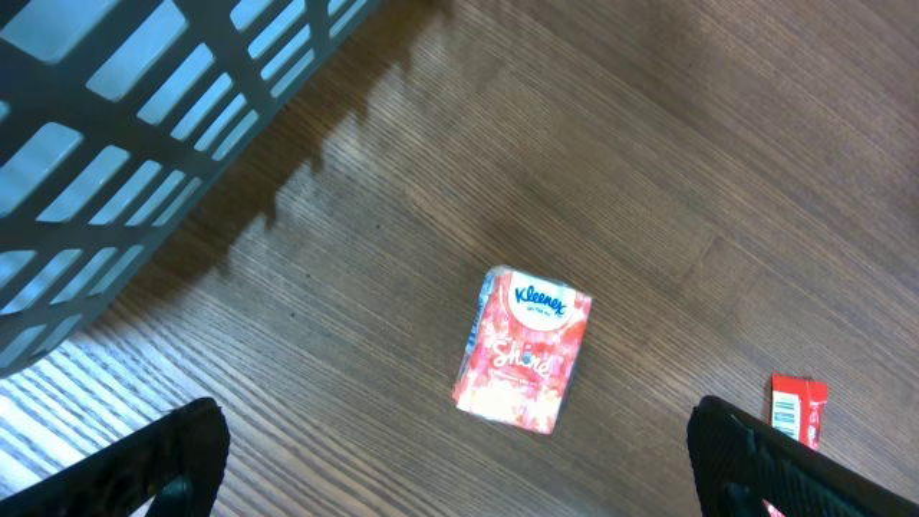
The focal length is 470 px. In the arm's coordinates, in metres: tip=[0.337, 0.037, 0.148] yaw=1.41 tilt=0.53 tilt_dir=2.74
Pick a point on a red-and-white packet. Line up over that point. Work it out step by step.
Red-and-white packet: pixel (799, 394)
Where the gripper would land: (418, 336)
Error right in the image ~ 0.236 m
Error up in the image ~ -0.037 m
Image right, in the arm's axes = (cos(yaw), sin(yaw)) = (cos(1.41), sin(1.41)) = (0.160, 0.987)
Image up, in the arm's axes = (-sin(yaw), cos(yaw)) = (-0.987, 0.160)
Move = error right * image right + error up * image up = 0.236 * (0.160, 0.987) + (-0.037) * (-0.987, 0.160) = (0.074, 0.227) m
Target = tip + move = (0.337, 0.037) + (0.074, 0.227) = (0.411, 0.264) m
Length of the move = sqrt(0.074**2 + 0.227**2) = 0.239 m
Lined up to begin with (within 0.02 m)? 0.239 >= 0.02, so no
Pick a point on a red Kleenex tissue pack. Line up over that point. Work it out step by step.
Red Kleenex tissue pack: pixel (534, 310)
Where the gripper would land: (418, 336)
Error right in the image ~ 0.057 m
Error up in the image ~ 0.016 m
Image right, in the arm's axes = (cos(yaw), sin(yaw)) = (cos(1.41), sin(1.41)) = (0.160, 0.987)
Image up, in the arm's axes = (-sin(yaw), cos(yaw)) = (-0.987, 0.160)
Move = error right * image right + error up * image up = 0.057 * (0.160, 0.987) + 0.016 * (-0.987, 0.160) = (-0.007, 0.059) m
Target = tip + move = (0.337, 0.037) + (-0.007, 0.059) = (0.330, 0.096) m
Length of the move = sqrt((-0.007)**2 + 0.059**2) = 0.059 m
Lined up to begin with (within 0.02 m)? 0.059 >= 0.02, so no
